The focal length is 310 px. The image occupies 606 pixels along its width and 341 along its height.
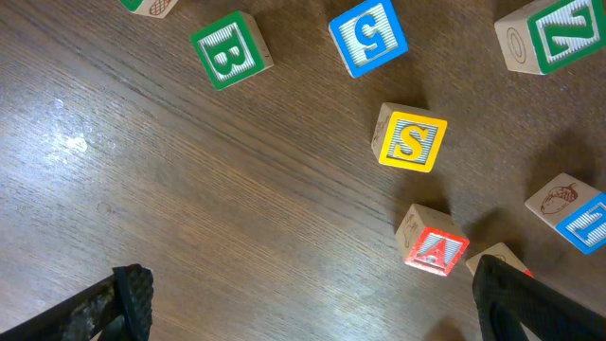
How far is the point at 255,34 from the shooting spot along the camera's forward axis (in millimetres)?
159

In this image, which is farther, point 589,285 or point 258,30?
point 589,285

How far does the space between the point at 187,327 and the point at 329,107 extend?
230 millimetres

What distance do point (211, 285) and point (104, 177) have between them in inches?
4.61

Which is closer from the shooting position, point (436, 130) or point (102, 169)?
point (436, 130)

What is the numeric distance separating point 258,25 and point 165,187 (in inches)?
5.08

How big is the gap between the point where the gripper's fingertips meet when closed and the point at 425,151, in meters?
0.107

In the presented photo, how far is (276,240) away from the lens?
0.231m

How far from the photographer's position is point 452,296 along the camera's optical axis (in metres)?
0.239

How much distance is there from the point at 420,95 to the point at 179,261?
216 mm

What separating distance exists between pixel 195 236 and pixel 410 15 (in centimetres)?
20.8

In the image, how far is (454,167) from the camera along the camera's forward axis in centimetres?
20.0

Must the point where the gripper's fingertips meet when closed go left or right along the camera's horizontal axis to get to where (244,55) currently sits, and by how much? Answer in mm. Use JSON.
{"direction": "left", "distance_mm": 29}

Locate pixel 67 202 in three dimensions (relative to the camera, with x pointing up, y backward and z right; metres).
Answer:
(-0.024, -0.232, -0.180)

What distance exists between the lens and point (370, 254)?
0.753ft

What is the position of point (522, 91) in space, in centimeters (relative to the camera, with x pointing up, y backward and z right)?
(4.7, -18.0, 12.9)

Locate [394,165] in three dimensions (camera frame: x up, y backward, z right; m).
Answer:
(0.003, -0.170, 0.050)

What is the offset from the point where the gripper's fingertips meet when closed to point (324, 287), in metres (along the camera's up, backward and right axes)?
(-0.059, -0.149, 0.017)

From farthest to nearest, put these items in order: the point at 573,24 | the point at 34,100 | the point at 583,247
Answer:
the point at 34,100 > the point at 583,247 > the point at 573,24

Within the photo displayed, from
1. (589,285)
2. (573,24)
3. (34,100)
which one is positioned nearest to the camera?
(573,24)

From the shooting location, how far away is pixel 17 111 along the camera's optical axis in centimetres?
20.8

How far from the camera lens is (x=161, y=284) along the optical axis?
10.09 inches

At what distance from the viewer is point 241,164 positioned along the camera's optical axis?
21.0cm

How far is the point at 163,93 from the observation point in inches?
7.71

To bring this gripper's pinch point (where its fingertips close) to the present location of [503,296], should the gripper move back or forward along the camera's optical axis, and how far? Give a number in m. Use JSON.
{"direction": "back", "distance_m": 0.020}

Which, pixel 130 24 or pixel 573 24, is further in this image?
pixel 130 24

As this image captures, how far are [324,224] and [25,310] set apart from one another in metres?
0.290
